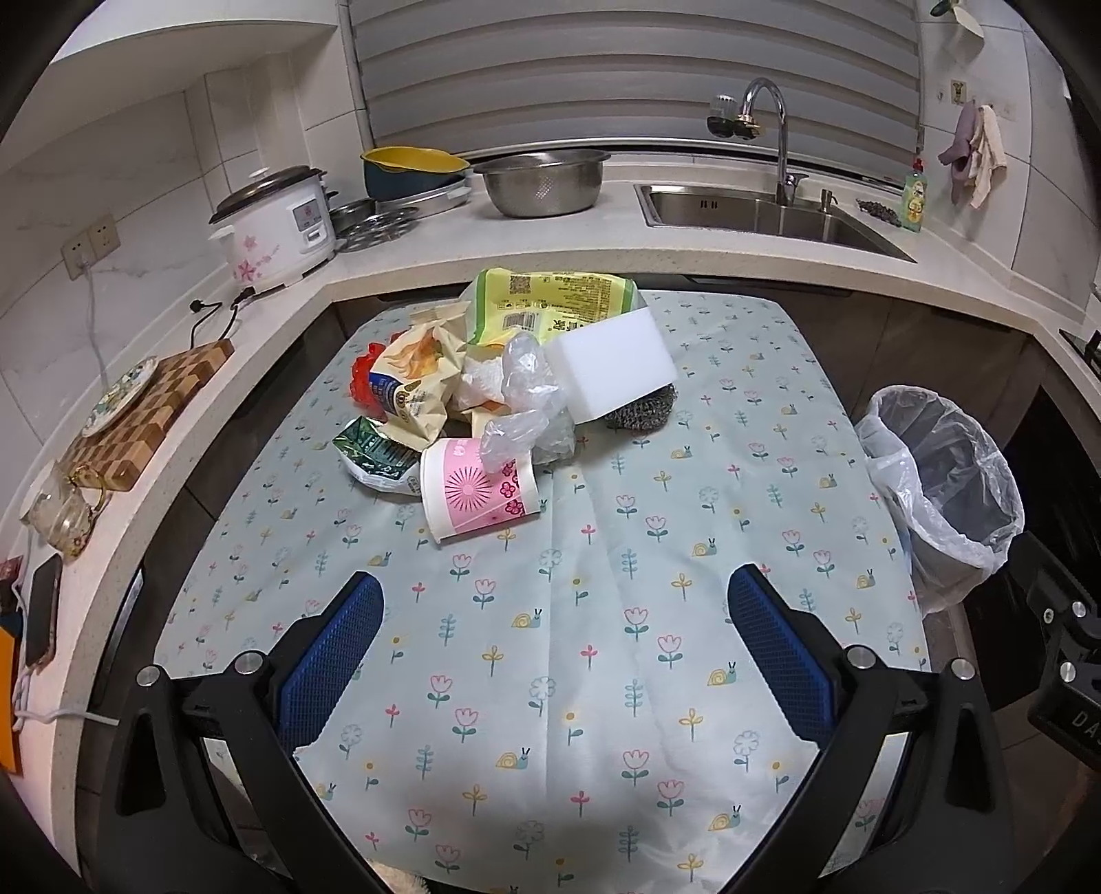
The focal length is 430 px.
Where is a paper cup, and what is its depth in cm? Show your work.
Position in the image: (464, 498)
Edge pixels: (421, 494), (531, 470)
Size in the image = √((531 - 421)² + (494 - 470)²) = 113 px
Real size ≈ 8.5 cm
Distance from the camera = focal length · real size / size in the image = 430 · 8.5 / 113 = 32.3 cm
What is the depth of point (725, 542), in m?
0.295
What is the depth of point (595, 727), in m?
0.215
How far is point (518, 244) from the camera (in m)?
0.622
